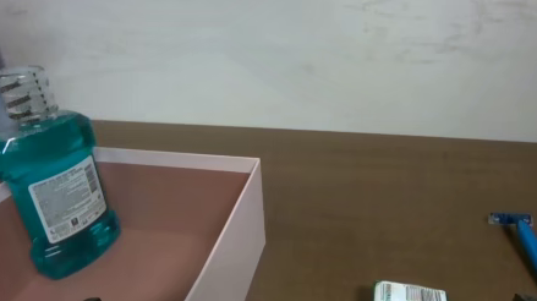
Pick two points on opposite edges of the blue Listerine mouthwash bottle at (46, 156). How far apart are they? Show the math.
True span ≈ 17.4 cm
Endpoints: (7, 68), (92, 261)
Apparent span = √((92 - 7)² + (261 - 68)²) = 211 px
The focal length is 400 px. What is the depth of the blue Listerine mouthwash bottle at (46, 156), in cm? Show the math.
Distance from the camera = focal length × true span / apparent span = 400 × 17.4 / 211 = 33.0 cm
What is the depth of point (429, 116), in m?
0.607
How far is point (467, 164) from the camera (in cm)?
53.7
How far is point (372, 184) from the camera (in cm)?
49.1
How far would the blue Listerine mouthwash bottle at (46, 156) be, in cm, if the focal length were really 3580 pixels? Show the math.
Distance from the camera = focal length × true span / apparent span = 3580 × 17.4 / 211 = 295.2 cm
